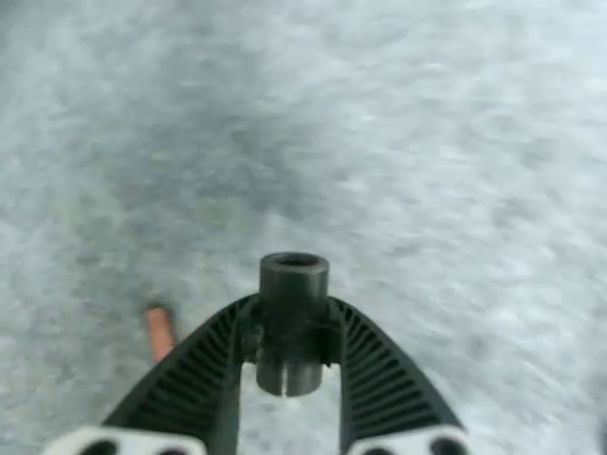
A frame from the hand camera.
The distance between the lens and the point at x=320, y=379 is 122 mm.
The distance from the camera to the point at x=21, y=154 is 197 mm.
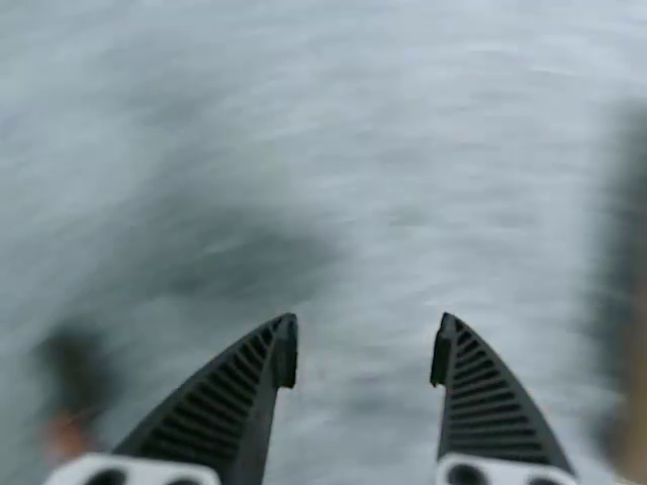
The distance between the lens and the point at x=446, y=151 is 216 mm.
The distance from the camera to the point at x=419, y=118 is 221 mm.
